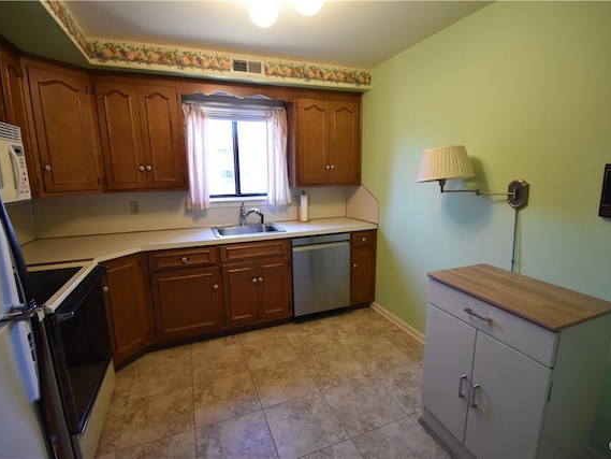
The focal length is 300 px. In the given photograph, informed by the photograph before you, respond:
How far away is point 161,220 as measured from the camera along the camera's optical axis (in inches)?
112

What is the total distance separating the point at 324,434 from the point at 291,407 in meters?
0.27

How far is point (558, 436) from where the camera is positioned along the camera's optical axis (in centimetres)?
118

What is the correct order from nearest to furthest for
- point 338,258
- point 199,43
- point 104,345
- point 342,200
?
point 104,345, point 199,43, point 338,258, point 342,200

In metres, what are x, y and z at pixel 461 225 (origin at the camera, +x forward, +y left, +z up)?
(2.11, -1.09, 0.03)

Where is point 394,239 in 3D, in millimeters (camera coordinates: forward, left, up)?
(2794, -827, -90)

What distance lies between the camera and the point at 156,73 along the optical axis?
236 cm

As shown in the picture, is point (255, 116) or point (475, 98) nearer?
point (475, 98)

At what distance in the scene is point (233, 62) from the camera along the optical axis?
8.05 feet

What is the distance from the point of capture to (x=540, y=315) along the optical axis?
112 cm

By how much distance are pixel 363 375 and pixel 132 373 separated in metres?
1.66

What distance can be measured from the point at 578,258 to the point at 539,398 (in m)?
0.77

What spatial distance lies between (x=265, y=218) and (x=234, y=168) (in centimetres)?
61

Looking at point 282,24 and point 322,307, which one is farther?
point 322,307

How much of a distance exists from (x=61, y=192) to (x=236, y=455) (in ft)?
6.85

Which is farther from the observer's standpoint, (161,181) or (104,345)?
(161,181)

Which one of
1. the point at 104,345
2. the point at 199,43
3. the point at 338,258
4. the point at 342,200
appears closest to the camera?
the point at 104,345

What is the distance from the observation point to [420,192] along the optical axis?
2443 mm

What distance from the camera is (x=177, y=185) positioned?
2599mm

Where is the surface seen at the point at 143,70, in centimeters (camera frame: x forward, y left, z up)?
(228, 123, 121)

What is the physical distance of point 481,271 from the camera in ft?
5.35

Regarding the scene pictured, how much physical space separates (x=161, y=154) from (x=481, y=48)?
7.98ft

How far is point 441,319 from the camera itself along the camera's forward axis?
1.52m
